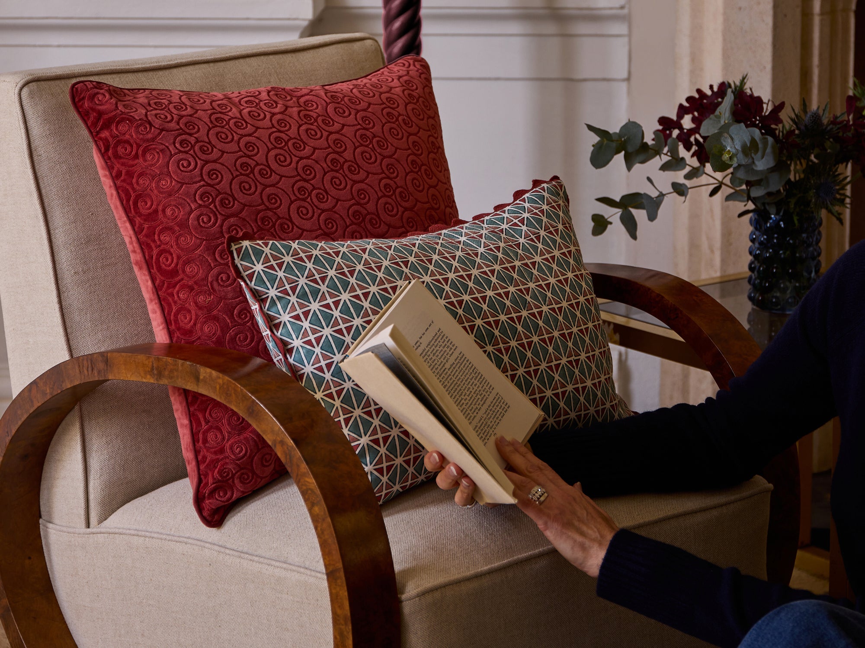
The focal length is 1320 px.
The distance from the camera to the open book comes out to 1.08 meters.
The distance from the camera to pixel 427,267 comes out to 1.28 meters.
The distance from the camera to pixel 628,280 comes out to 1.53 meters.
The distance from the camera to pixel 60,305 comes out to 1.35 meters.
